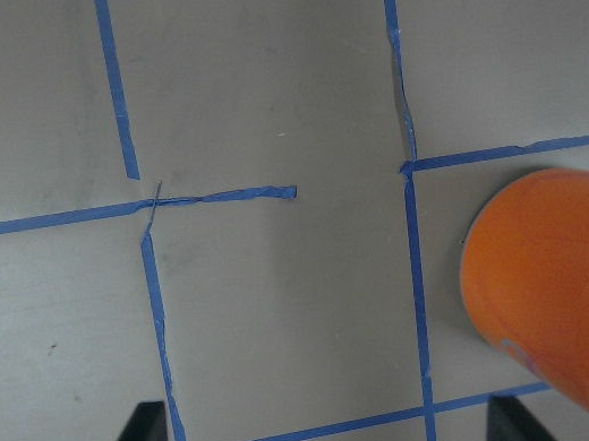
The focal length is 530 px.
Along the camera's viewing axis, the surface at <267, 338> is 0.479 m out.
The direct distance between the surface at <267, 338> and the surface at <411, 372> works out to 0.144 m.
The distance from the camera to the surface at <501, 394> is 0.523 m.
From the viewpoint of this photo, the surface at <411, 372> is 0.505 m away.
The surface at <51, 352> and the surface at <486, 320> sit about 0.378 m from each other.
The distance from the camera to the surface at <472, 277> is 0.465 m.
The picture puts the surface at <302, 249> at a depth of 0.472 m.
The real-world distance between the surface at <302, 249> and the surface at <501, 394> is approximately 0.250 m.
